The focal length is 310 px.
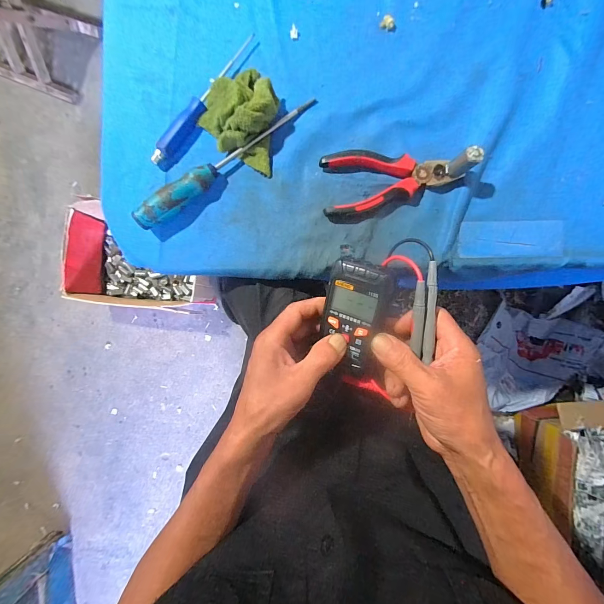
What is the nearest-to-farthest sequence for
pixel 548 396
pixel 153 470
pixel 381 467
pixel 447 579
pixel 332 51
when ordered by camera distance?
pixel 447 579
pixel 381 467
pixel 332 51
pixel 548 396
pixel 153 470

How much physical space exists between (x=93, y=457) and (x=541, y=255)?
4.265ft

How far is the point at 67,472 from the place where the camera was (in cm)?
103.7

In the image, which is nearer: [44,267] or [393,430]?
[393,430]

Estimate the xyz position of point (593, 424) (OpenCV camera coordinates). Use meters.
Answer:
(0.674, 0.283, 0.715)

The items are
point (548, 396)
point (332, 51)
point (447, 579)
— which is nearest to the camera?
point (447, 579)

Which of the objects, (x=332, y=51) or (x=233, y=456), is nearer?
(x=233, y=456)

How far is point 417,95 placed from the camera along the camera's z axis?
36.7 centimetres

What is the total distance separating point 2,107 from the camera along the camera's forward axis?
3.568ft

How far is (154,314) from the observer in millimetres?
1041

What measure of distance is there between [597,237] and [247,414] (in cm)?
42.7

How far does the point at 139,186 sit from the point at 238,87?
16.5 cm

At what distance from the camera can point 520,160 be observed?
356 millimetres

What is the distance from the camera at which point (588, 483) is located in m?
0.680

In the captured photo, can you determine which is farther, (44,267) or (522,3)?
(44,267)

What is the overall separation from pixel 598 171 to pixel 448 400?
1.075 feet

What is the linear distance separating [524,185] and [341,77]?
0.815 ft

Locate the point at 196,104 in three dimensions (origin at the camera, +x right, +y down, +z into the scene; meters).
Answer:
(-0.123, -0.231, 0.375)

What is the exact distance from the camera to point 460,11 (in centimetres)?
37.0

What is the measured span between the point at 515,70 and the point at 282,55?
270 millimetres

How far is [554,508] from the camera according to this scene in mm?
705

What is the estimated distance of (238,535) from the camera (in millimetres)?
301

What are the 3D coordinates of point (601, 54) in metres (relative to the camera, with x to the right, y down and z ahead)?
(0.336, -0.278, 0.356)
